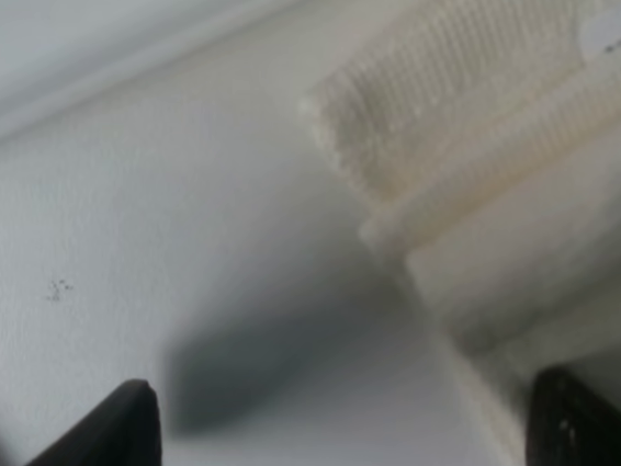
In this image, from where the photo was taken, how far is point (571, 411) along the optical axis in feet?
0.30

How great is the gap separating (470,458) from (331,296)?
0.132 ft

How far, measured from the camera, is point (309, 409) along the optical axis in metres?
0.12

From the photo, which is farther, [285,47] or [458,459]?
[458,459]

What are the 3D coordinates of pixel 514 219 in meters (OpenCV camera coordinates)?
(0.032, -0.002, 0.107)

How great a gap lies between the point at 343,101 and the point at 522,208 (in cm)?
3.3

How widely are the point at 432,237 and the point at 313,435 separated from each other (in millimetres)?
43

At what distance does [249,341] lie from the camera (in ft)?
0.38

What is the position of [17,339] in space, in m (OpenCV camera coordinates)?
(-0.051, 0.019, 0.117)

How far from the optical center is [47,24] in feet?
0.33

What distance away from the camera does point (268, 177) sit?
108 mm

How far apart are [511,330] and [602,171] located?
0.03 meters

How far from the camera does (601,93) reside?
10.1 centimetres

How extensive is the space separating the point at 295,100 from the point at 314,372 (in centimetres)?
4.7

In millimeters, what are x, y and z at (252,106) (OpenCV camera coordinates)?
(-9, -20, 105)

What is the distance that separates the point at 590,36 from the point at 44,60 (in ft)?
0.27

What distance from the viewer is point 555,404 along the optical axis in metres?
0.10

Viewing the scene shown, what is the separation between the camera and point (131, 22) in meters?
0.10

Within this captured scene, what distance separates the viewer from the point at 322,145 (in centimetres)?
10.5

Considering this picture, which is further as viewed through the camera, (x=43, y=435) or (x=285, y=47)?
(x=43, y=435)
